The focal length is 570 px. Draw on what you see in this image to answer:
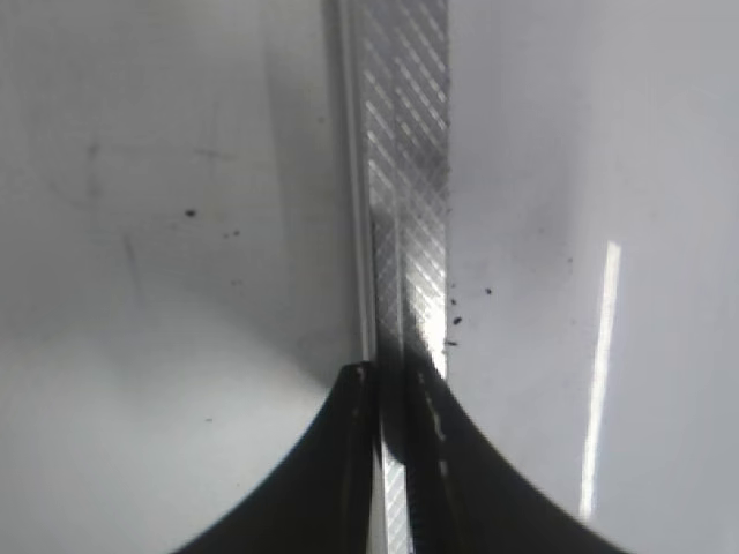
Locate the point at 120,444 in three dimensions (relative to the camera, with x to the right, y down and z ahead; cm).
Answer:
(-5.0, 3.7, 11.5)

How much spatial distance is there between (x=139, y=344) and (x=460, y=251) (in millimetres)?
64

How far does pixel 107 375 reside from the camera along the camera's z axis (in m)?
0.109

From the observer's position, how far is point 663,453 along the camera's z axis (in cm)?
14.3

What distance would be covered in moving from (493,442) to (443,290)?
4.5 centimetres

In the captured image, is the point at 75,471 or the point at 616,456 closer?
the point at 75,471

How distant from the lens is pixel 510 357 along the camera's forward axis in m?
0.123

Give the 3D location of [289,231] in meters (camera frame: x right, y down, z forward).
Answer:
(-0.015, -0.005, 0.106)

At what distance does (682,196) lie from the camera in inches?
4.60

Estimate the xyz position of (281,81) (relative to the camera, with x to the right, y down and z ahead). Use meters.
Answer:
(-0.015, -0.030, 0.097)

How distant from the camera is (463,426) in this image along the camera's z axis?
9.1 centimetres

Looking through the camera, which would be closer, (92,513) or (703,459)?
(92,513)

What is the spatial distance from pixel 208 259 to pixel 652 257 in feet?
0.299

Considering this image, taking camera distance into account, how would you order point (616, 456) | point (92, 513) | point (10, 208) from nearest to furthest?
point (10, 208) → point (92, 513) → point (616, 456)

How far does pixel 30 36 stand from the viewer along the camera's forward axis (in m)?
0.088

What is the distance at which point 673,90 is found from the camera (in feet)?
0.353

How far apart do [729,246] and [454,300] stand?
6.3 cm

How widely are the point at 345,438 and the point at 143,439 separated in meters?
0.051

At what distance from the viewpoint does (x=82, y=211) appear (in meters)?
0.098

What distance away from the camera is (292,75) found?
3.81 inches

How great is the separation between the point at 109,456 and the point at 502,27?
111mm

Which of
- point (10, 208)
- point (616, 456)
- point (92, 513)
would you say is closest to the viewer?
point (10, 208)
